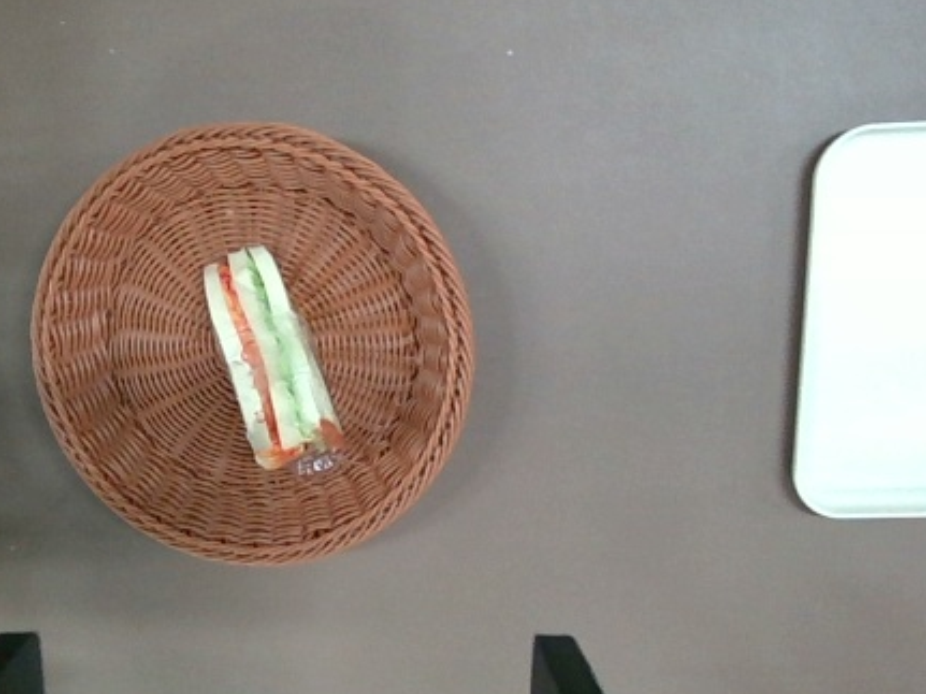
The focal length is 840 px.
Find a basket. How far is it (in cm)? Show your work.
Location: (104, 413)
Endpoints: (251, 125), (251, 564)
Span in the image = 564 - 125 = 439 px
Real span ~ 29.2 cm
Depth = focal length * real span / span in the image = 840 * 29.2 / 439 = 55.9 cm
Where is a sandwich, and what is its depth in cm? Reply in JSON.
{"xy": [271, 359], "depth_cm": 53.4}
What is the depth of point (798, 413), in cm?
57.1
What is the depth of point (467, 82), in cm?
54.7
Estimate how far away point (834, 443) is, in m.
0.574
